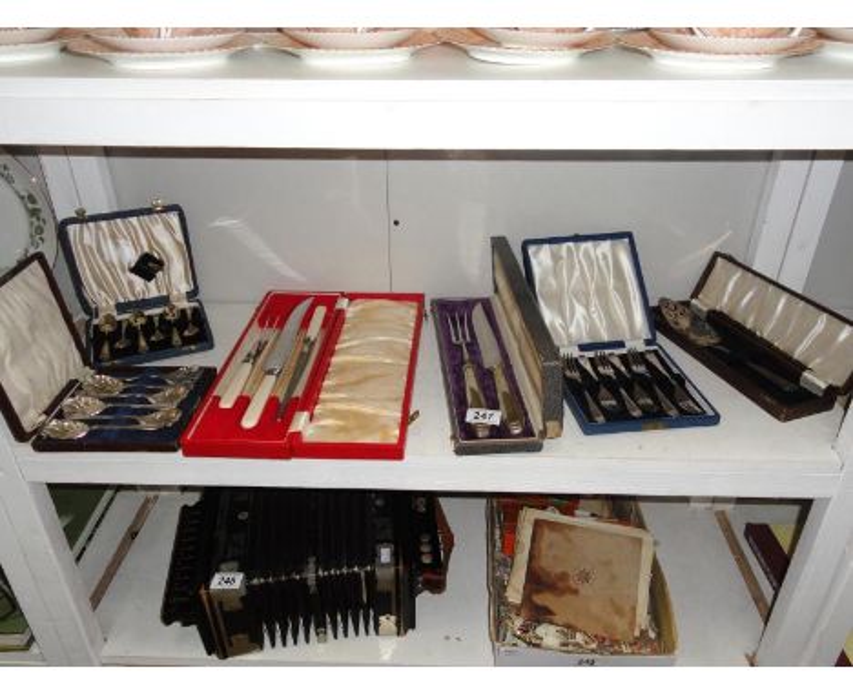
Query: I want to know how far the spot at (x=13, y=61) is from the camera. [centimeters] Roughly is fine. Spell it out.
Result: Ninety-nine centimetres
Query: I want to know how far the set of spoons at (x=123, y=398) is from the camera. [centimeters] Roughly is fine. Spell it out.
Result: One hundred twenty-two centimetres
Query: I want to know how far the spot at (x=332, y=288) is from the camera. [centimeters] Roughly is fine. Spell it out.
Result: One hundred forty-two centimetres
Query: I want to know how far the decorative plate at (x=709, y=57) is from the camera. [centimeters] Roughly is fine. Spell it out.
Result: Ninety-four centimetres
Query: I want to know how far the purple velvet case at (x=483, y=378) is from the camera. [centimeters] Roughly is fine. Spell it out.
Result: One hundred twenty-four centimetres
Query: I want to know how far the cardboard box at (x=560, y=656) is from the camera. [centimeters] Roughly is fine. Spell it out.
Result: One hundred twenty-four centimetres
Query: Can you tell how far the spot at (x=791, y=410) is from the camera (centimeters)? Roughly is fine. Spell it out.
Result: One hundred seventeen centimetres
